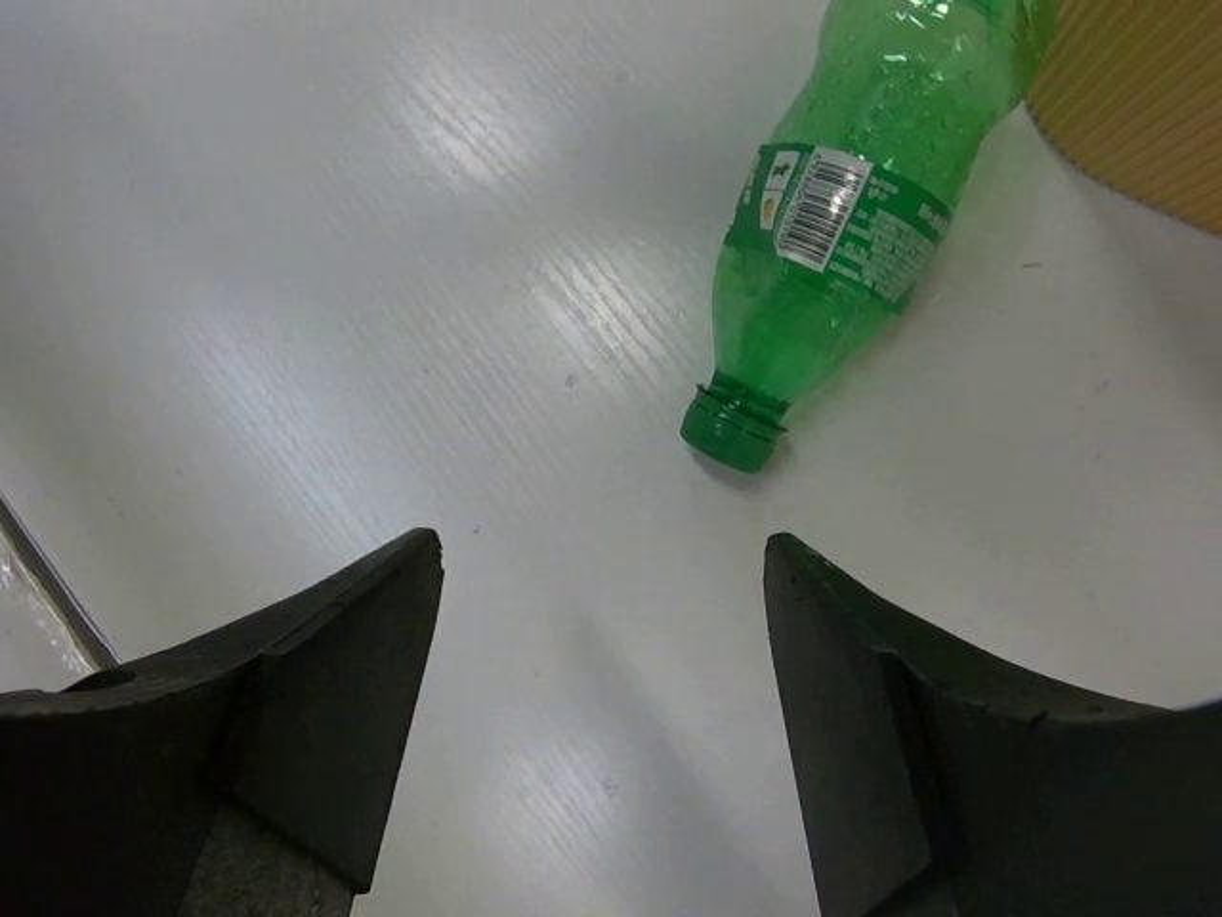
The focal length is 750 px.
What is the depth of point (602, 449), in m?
0.259
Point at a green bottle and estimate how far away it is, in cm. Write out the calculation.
Location: (850, 195)
Edges: (754, 167), (933, 253)
Size in the image = sqrt((933 - 754)^2 + (253 - 167)^2) = 199 px
Actual size ≈ 5.6 cm
Distance = focal length * actual size / size in the image = 750 * 5.6 / 199 = 21.1 cm
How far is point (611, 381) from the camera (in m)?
0.259
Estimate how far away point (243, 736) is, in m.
0.074
